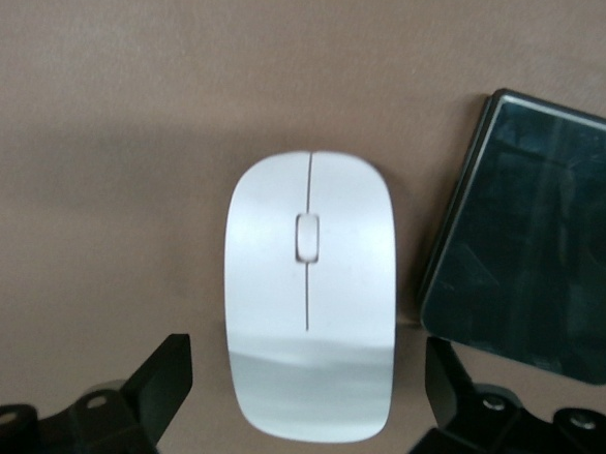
Q: Sweeping the black phone away from the mouse means moving it which way in the image, right or left?
[a] right
[b] left
A: a
Q: If a sheet were pulled sideways across the picture so it covered the mouse before the black phone, which side would it come from, left or right?
[a] left
[b] right
A: a
